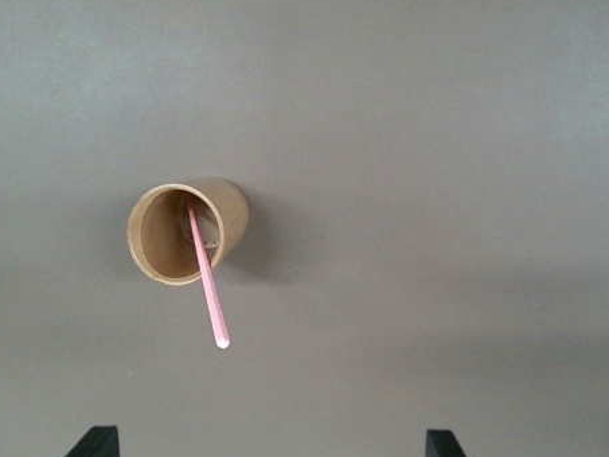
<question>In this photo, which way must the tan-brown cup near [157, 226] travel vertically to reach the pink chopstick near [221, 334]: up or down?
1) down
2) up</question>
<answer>1)</answer>
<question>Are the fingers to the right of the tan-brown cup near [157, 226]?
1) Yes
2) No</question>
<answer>1)</answer>
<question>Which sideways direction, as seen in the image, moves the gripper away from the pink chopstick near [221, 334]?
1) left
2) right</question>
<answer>2)</answer>
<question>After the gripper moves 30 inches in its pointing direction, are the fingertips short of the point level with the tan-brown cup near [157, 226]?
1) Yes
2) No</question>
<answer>2)</answer>
